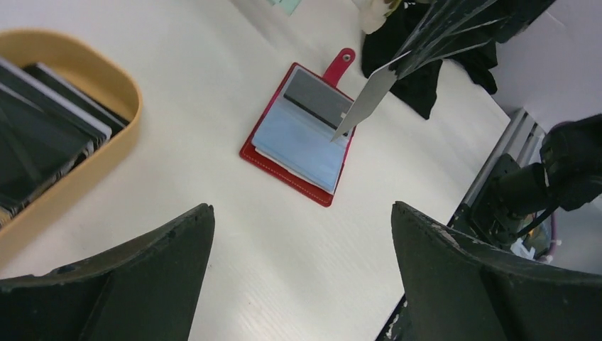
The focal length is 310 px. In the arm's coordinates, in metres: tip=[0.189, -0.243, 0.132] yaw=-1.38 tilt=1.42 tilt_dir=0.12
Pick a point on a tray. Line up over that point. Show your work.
Tray: at (28, 45)
Spot straight below the gripper: (240, 264)
Gap right in the image ≈ -0.173 m
Gap up in the image ≈ 0.126 m
Image right, in the arm's axes = (cos(yaw), sin(yaw)) = (cos(-1.38), sin(-1.38)) = (0.190, -0.982)
Image up, in the arm's axes = (-sin(yaw), cos(yaw)) = (0.982, 0.190)
Move = gap right × image right + gap up × image up = -0.173 × (0.190, -0.982) + 0.126 × (0.982, 0.190) = (0.091, 0.194) m
Goal = tip + move = (0.189, -0.243) + (0.091, 0.194) = (0.280, -0.049) m
Length of the move = √(0.091² + 0.194²) = 0.214 m
Lined up before the move (within 0.02 m)? 0.214 ≥ 0.02, so no
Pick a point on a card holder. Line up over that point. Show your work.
Card holder: at (308, 186)
Spot straight below the gripper: (240, 264)
Gap right in the image ≈ 0.059 m
Gap up in the image ≈ 0.080 m
Image right, in the arm's axes = (cos(yaw), sin(yaw)) = (cos(-1.38), sin(-1.38)) = (0.190, -0.982)
Image up, in the arm's axes = (-sin(yaw), cos(yaw)) = (0.982, 0.190)
Move = gap right × image right + gap up × image up = 0.059 × (0.190, -0.982) + 0.080 × (0.982, 0.190) = (0.090, -0.043) m
Goal = tip + move = (0.189, -0.243) + (0.090, -0.043) = (0.279, -0.286) m
Length of the move = √(0.090² + (-0.043)²) = 0.100 m
Lined up before the move (within 0.02 m)? 0.100 ≥ 0.02, so no
